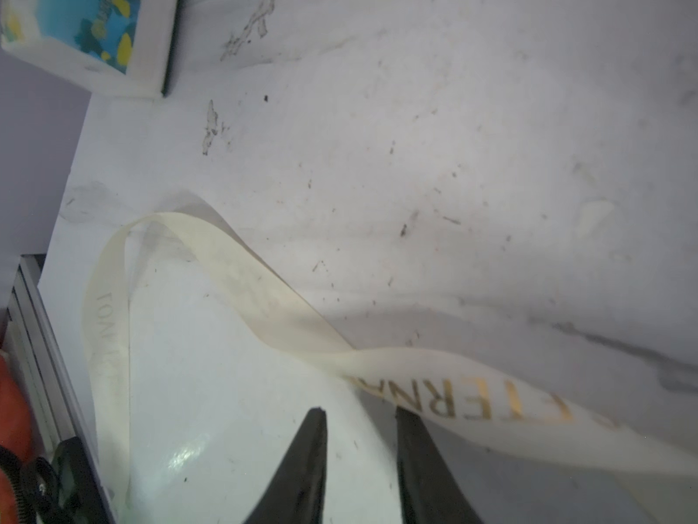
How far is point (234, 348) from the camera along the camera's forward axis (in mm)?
149

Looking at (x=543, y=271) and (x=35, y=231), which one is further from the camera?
(x=35, y=231)

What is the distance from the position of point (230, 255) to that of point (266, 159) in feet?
0.159

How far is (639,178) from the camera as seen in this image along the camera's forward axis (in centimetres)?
7.1

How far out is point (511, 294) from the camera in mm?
86

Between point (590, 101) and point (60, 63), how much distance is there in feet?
0.837

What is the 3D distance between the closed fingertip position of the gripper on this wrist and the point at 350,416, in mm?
20

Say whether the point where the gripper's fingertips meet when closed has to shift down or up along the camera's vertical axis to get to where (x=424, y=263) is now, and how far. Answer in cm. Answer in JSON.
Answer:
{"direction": "up", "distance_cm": 4.8}

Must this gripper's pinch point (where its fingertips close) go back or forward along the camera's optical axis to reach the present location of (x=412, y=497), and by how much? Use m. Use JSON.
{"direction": "back", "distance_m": 0.025}

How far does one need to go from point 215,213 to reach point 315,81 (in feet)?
0.269

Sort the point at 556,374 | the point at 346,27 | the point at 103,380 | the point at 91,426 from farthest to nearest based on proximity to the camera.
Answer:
the point at 91,426
the point at 103,380
the point at 346,27
the point at 556,374

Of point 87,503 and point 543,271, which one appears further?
point 87,503

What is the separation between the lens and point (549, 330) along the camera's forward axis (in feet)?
0.265

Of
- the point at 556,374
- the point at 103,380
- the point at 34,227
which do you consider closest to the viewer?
the point at 556,374

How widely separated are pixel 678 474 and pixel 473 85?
10.9 cm

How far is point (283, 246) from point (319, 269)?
2.2 centimetres

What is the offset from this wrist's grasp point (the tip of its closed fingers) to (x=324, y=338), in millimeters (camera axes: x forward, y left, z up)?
(25, 12, 19)

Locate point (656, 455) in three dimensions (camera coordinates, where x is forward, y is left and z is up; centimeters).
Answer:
(6.9, -7.4, -4.3)

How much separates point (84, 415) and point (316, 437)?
26.2cm

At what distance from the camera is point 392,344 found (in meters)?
0.105

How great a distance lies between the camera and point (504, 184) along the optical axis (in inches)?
3.41

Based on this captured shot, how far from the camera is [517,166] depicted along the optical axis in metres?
0.085

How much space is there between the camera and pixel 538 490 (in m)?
0.082

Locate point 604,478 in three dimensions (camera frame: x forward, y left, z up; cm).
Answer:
(7.4, -6.6, -5.2)

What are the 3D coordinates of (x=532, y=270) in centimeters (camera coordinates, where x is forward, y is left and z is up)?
(8.3, -5.3, -0.2)

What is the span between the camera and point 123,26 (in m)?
0.158

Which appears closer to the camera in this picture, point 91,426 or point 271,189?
point 271,189
